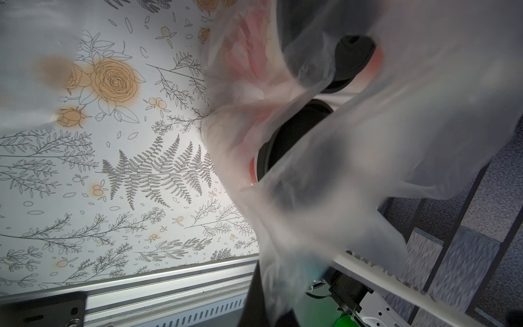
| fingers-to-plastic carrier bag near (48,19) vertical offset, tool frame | up by 12.1 cm |
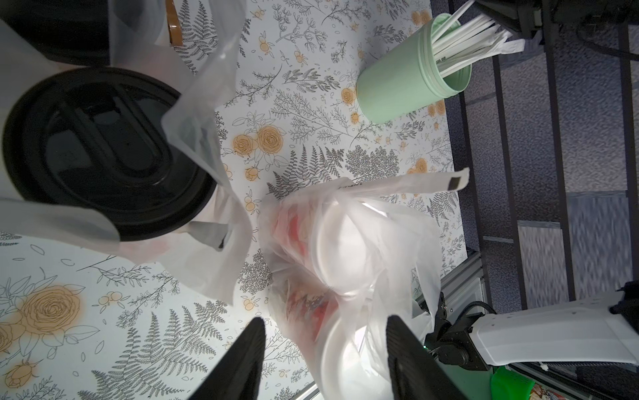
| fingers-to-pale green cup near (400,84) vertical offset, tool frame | up by 7.9 cm |
